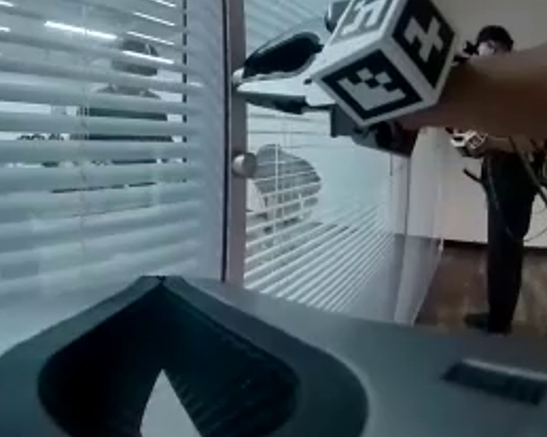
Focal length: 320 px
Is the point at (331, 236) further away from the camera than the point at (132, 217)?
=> yes
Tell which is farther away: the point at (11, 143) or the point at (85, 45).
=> point at (85, 45)
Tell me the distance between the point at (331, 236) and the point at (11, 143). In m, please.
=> 0.581
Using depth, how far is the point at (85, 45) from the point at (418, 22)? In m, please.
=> 0.242
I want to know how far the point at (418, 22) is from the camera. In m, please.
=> 0.186
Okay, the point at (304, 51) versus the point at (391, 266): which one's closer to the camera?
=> point at (304, 51)
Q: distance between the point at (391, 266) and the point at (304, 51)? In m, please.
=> 1.008
